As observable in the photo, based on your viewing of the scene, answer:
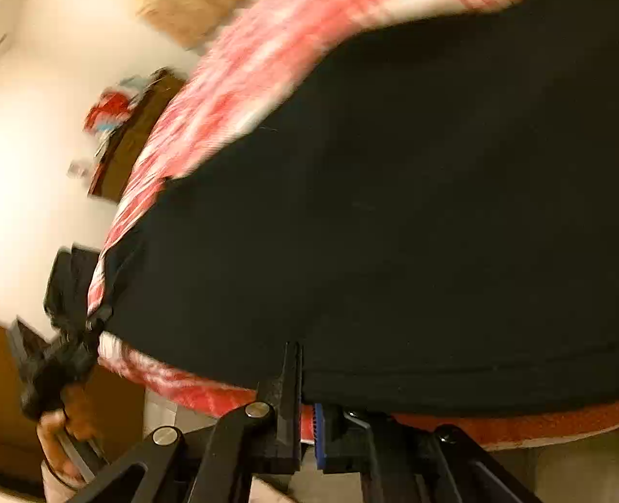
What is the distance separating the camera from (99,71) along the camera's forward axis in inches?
79.09

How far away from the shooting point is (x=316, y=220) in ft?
0.471

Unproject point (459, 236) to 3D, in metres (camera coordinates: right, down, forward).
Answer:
(0.056, -0.006, 0.101)

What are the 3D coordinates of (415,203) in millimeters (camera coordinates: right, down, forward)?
(43, -20, 114)

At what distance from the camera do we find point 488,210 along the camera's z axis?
9.5cm

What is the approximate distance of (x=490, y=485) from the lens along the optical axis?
0.136ft

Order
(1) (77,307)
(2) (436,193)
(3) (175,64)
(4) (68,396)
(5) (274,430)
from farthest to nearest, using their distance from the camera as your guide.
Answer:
(3) (175,64) > (1) (77,307) > (4) (68,396) > (2) (436,193) > (5) (274,430)

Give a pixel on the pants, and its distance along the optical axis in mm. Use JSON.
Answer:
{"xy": [419, 209], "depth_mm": 112}

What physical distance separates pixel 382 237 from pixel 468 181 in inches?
1.69

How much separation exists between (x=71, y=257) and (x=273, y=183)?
7.360 feet

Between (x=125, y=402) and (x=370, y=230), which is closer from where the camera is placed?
(x=370, y=230)

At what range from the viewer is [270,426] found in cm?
7.0

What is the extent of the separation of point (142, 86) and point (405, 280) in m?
2.599

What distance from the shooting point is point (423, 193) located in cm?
11.3

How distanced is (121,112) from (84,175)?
566mm

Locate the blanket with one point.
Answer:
[220, 80]

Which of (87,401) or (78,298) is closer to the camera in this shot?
(87,401)

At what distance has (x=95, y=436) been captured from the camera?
0.706ft

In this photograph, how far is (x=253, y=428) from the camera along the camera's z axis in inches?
2.65
